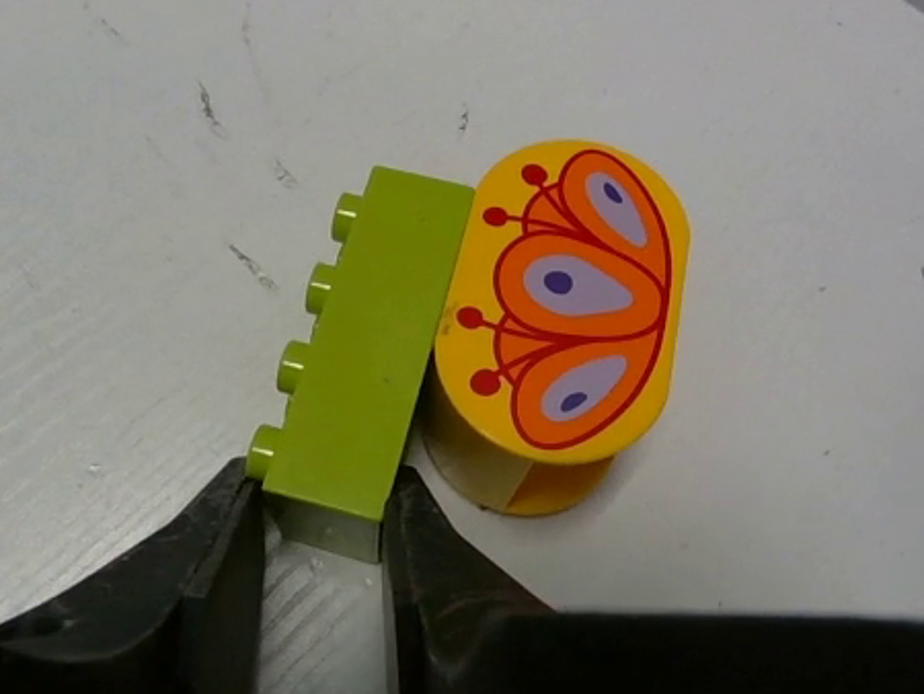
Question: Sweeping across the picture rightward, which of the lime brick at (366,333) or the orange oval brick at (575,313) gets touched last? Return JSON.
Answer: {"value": "the orange oval brick"}

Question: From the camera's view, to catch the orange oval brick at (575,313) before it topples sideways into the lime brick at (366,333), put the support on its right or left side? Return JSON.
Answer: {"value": "left"}

